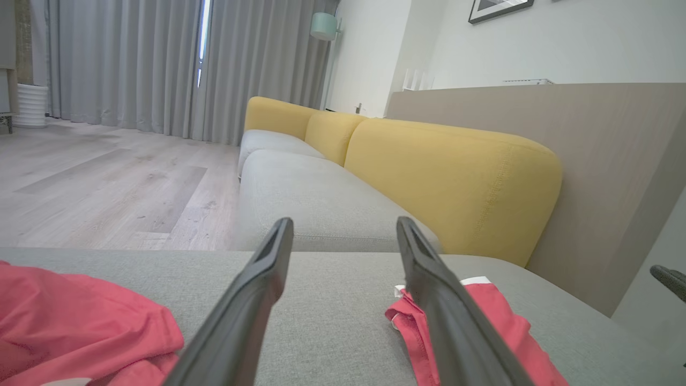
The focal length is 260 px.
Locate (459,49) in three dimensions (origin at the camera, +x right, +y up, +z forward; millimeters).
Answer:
(748, 1014, 1663)

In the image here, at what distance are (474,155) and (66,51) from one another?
3848 millimetres

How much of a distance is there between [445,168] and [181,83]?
126.91 inches

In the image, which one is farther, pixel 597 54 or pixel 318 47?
pixel 318 47

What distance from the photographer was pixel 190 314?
259 mm

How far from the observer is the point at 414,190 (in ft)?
3.32

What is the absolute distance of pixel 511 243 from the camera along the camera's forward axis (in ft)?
2.60

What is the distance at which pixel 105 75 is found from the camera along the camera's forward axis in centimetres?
261.8

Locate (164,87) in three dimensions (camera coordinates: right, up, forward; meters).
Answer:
(-2.005, 1.332, 2.865)

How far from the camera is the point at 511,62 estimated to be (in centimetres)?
132.6

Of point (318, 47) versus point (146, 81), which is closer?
point (146, 81)

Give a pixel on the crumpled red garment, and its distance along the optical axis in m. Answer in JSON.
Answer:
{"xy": [80, 322], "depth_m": 0.195}

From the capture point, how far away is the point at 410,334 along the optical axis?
25.8 cm

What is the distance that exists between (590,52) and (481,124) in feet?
1.59

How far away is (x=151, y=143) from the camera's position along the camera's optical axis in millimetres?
2485

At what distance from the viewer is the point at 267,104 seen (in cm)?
258.7

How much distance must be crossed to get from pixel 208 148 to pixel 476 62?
2.58 meters
